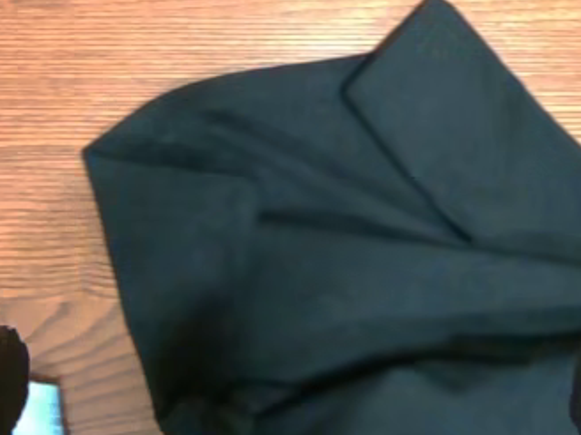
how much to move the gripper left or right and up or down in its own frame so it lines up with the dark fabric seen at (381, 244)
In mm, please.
right 48 millimeters, down 130 millimeters
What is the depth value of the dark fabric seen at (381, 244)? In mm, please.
350 millimeters
